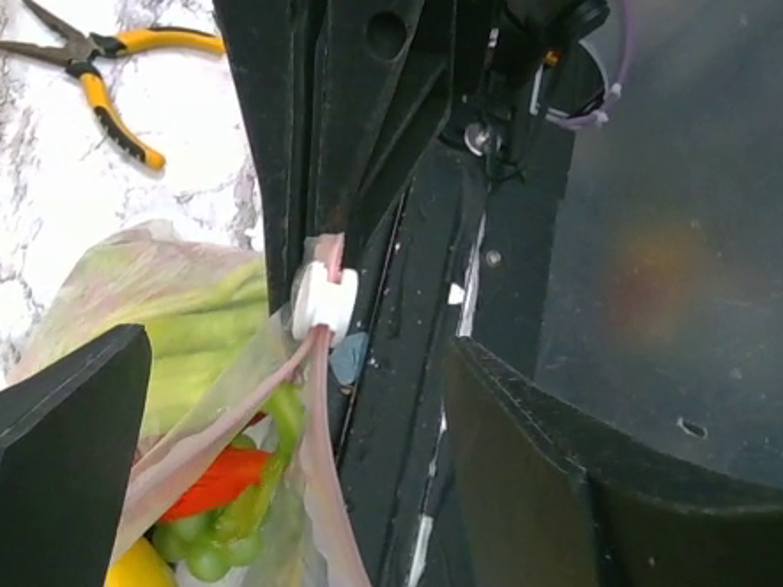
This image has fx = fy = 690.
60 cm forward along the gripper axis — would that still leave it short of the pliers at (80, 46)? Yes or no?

no

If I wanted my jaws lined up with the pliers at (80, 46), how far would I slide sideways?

left: 0.161 m

